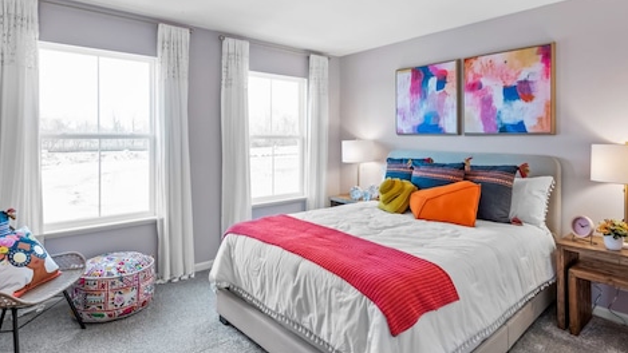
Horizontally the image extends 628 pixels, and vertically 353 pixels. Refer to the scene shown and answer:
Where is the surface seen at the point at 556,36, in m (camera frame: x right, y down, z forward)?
(1.95, -1.13, 2.96)

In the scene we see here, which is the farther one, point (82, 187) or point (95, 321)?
point (82, 187)

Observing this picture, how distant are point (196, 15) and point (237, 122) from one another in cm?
109

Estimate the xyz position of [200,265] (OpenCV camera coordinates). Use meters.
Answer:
(-1.15, 0.89, 3.82)

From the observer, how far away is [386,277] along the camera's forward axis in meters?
1.74

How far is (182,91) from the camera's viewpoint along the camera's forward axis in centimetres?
344

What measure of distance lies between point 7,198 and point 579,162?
4.30 meters

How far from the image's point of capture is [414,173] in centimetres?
346

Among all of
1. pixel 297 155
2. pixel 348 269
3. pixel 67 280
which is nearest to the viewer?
pixel 348 269

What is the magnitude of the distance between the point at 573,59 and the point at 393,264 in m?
2.35

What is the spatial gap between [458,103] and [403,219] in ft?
4.69

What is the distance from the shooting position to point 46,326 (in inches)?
105

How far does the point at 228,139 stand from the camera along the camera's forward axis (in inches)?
150

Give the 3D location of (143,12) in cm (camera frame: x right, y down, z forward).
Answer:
(-148, -143, 318)

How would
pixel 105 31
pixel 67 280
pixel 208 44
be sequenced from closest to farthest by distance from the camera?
pixel 67 280 → pixel 105 31 → pixel 208 44

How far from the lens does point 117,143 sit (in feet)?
11.0

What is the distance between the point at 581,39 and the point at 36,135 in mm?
4222

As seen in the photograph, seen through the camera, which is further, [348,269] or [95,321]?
[95,321]

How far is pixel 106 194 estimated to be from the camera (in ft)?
10.9

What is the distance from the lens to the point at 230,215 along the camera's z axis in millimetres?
3908

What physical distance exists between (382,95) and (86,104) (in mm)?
3022

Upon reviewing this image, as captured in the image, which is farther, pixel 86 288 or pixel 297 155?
pixel 297 155

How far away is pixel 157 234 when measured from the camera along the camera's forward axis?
11.5 ft
